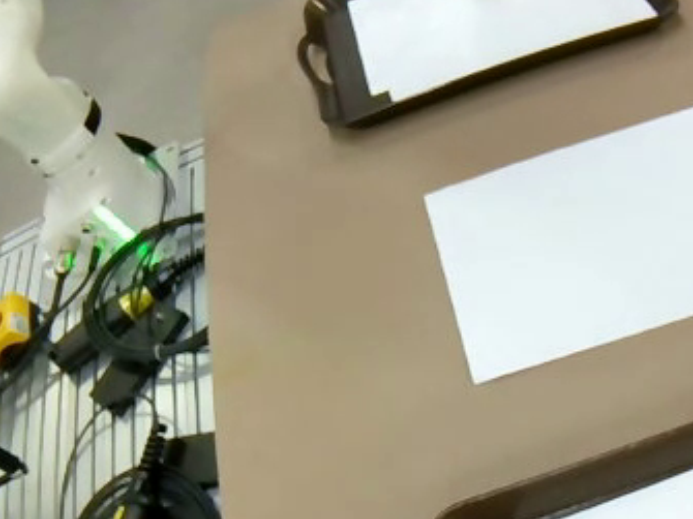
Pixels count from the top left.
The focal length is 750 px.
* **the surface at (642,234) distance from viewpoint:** 57.7 cm
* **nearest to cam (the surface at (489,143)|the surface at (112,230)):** The surface at (489,143)
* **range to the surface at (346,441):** 56.6 cm
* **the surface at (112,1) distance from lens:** 376.8 cm
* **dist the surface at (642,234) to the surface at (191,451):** 52.0 cm
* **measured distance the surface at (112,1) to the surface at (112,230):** 325.4 cm
